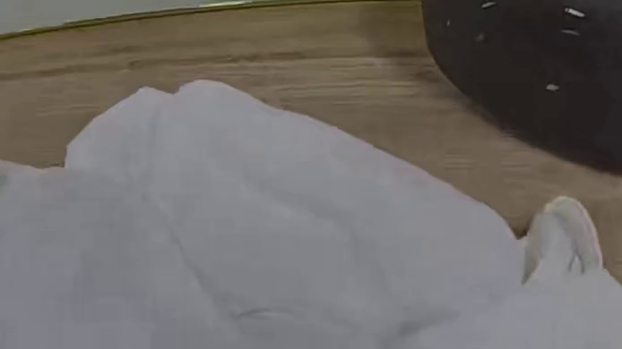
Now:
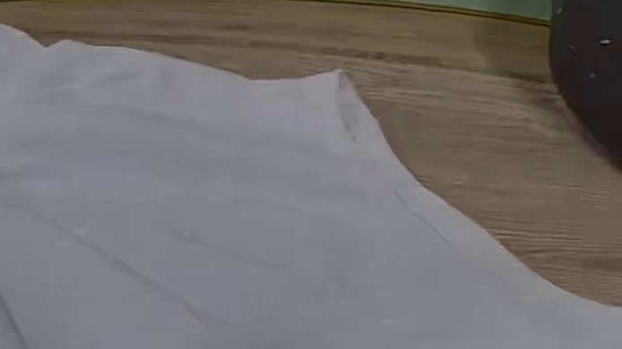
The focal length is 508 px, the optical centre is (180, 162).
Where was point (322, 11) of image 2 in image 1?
[204, 21]
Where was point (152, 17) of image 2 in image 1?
[42, 51]
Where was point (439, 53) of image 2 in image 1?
[316, 44]
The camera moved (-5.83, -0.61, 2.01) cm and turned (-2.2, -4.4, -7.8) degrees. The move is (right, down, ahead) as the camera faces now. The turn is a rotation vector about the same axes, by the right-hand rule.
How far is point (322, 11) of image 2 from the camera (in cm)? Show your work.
Same point in image 1: (204, 21)
Lens distortion: too large to triangulate
Depth ≈ 48.6 cm
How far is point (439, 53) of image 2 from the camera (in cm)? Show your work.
Same point in image 1: (316, 44)
Lens distortion: too large to triangulate
Depth ≈ 40.1 cm
